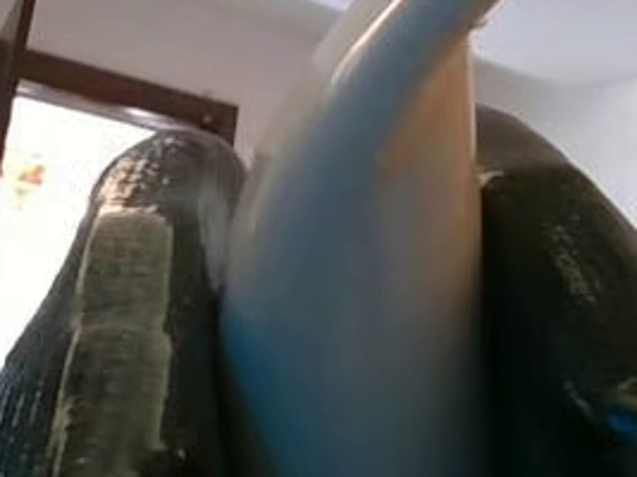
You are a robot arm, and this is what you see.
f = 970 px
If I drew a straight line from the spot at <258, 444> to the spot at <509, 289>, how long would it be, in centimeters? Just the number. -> 2.1
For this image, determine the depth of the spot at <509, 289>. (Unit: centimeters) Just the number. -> 7.0
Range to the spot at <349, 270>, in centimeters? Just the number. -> 6.6
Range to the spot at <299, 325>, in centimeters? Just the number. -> 6.7
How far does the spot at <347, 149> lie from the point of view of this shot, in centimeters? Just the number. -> 6.5
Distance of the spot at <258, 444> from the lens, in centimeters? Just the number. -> 6.9
